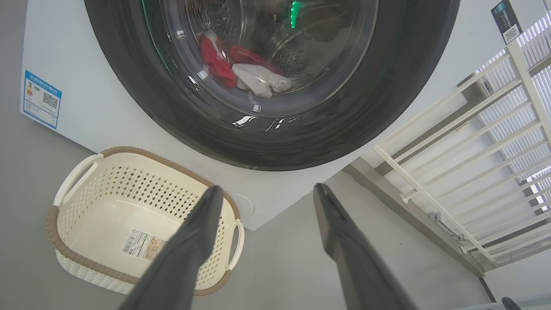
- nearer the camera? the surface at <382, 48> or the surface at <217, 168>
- Should be the surface at <382, 48>.
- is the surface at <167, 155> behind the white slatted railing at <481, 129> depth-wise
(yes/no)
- no
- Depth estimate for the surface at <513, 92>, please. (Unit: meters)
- I'd say 1.070 metres.
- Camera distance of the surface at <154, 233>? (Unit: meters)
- I'd say 0.485 metres.
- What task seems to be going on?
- doing laundry
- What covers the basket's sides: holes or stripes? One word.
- holes
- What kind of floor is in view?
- plain grey floor
